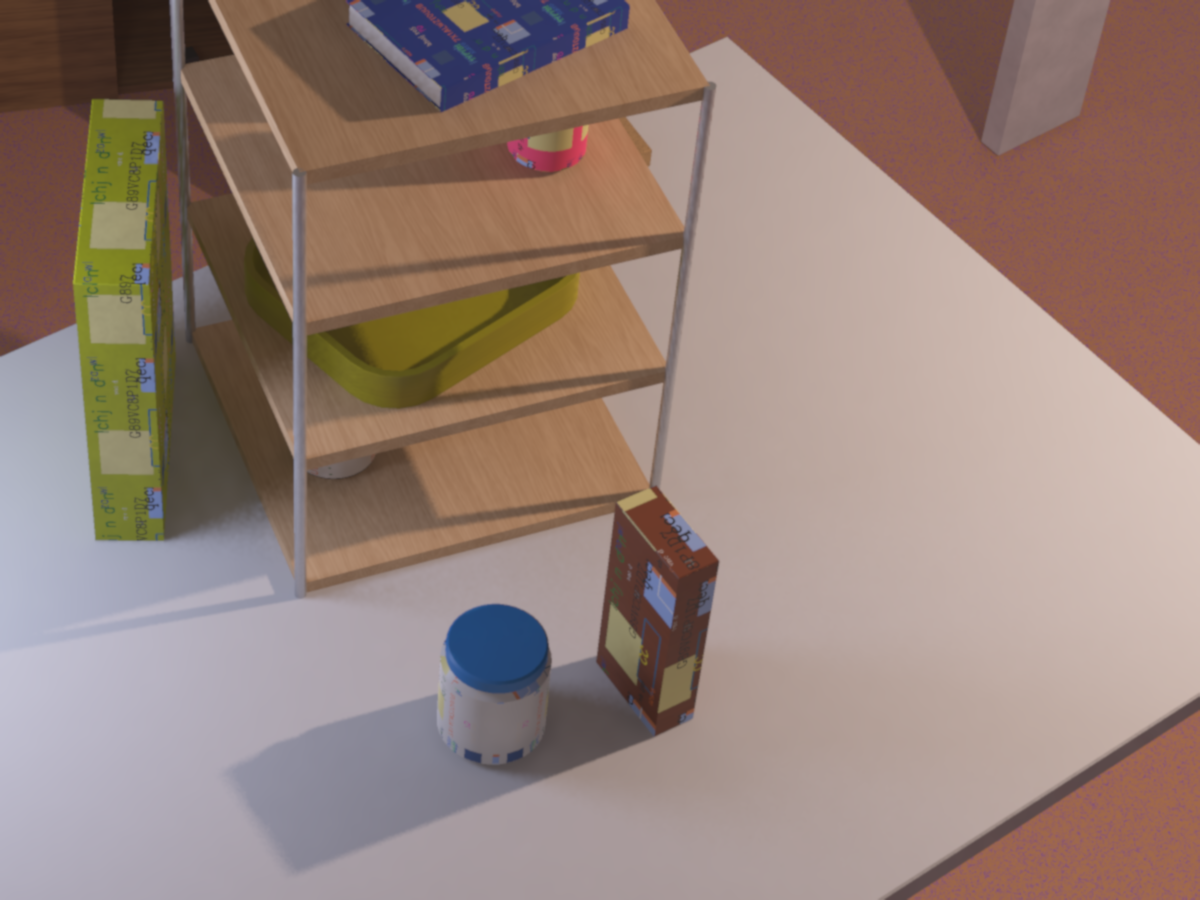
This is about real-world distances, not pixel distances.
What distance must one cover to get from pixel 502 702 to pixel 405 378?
0.887ft

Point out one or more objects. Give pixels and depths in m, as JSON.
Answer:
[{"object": "book", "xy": [479, 39], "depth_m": 2.037}]

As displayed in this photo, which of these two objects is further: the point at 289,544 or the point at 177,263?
the point at 177,263

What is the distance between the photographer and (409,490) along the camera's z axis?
2.370m

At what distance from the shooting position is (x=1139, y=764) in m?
3.375

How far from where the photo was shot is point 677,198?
8.742ft

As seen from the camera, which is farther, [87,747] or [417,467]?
[417,467]

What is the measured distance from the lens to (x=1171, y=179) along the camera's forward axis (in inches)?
161.73

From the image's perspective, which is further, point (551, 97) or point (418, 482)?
point (418, 482)

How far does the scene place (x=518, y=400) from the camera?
2.243 meters

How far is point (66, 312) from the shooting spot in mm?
3749

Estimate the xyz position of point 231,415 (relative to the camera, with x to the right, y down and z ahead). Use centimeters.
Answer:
(-31.9, -3.0, 241.3)

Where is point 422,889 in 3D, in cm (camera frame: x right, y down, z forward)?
(-13.5, 33.3, 211.8)

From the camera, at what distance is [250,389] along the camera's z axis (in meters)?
2.435

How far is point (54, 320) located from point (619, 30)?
1.814m

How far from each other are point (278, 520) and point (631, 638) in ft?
1.105

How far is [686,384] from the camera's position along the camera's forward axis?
8.198 feet

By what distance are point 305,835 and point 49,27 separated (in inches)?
80.97
